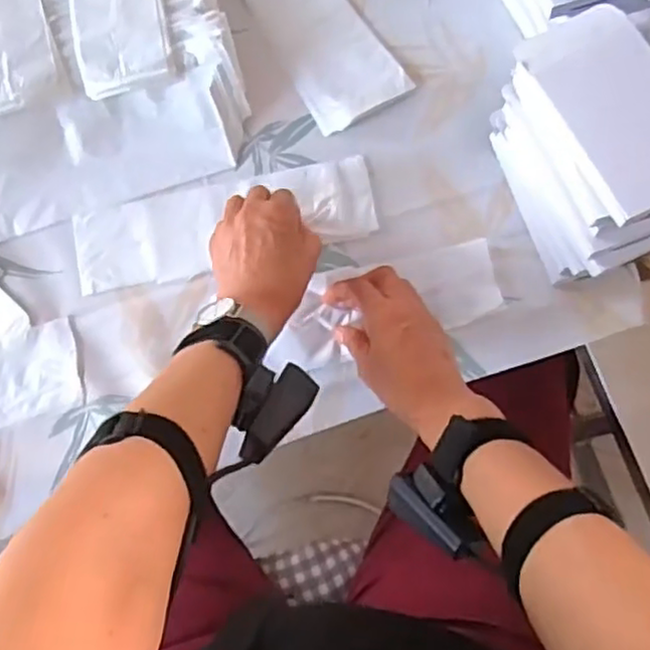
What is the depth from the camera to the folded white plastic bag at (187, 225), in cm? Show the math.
Opposite edges: (76, 258), (372, 192)
True size parallel to the image plane ≈ 28.1 cm
Size in pixels = √((372 - 76)² + (258 - 192)²) = 303 px
Focal length ≈ 680 px
Depth = focal length × true size / size in pixels = 680 × 28.1 / 303 = 63.1 cm
